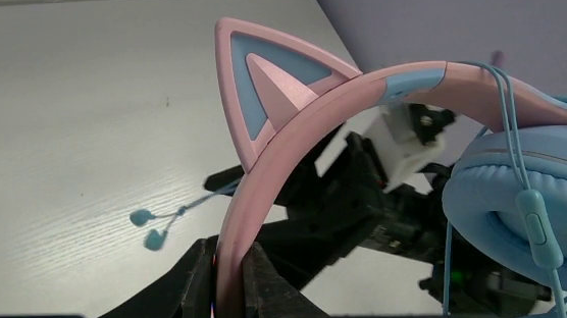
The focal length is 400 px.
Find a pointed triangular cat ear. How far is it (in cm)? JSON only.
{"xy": [273, 73], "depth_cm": 13.7}
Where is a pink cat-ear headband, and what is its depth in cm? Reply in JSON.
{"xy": [289, 92], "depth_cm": 13.7}
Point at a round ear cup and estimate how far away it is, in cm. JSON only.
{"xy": [481, 189], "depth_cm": 15.2}
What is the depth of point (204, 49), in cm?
65.4
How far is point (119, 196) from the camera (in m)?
0.497
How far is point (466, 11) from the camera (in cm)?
66.1
